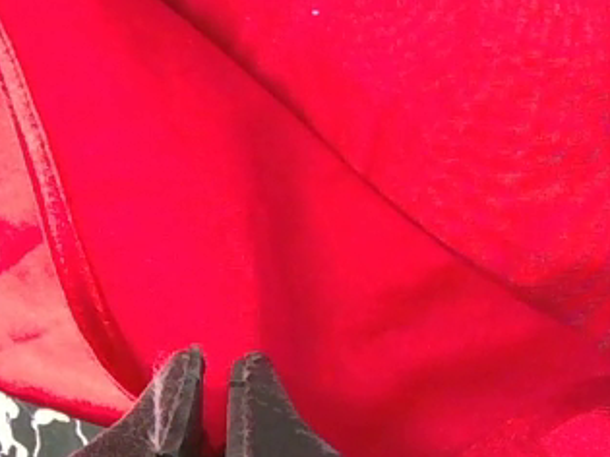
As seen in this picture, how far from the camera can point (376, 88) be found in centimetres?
25.0

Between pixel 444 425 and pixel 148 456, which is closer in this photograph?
pixel 148 456

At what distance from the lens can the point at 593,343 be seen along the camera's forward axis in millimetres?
230

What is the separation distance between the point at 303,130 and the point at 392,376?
0.08 m

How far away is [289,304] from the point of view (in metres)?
0.22

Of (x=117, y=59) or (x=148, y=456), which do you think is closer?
(x=148, y=456)

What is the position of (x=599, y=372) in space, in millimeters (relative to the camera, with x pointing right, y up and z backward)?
(78, -39, -226)

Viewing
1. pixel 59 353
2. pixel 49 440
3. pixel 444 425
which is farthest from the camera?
pixel 49 440

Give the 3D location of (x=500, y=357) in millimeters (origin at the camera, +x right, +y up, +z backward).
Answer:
(53, -35, -231)

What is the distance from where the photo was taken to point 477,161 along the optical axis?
23.9 cm

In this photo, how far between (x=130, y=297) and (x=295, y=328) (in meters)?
0.04

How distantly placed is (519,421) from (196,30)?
5.80 inches

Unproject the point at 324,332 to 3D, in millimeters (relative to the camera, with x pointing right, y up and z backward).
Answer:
(5, -28, -227)

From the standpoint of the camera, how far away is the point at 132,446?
0.314 ft

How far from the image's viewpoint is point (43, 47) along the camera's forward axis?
22.2cm

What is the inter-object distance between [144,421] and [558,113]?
16.0cm

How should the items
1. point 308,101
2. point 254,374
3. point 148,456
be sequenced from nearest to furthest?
point 148,456, point 254,374, point 308,101

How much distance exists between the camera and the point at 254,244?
21.9 cm

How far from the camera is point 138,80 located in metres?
0.23

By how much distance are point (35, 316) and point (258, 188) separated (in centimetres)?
13.9

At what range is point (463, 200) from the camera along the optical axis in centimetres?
24.2

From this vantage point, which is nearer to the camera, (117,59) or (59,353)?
(117,59)

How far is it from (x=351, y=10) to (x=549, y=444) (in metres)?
0.13
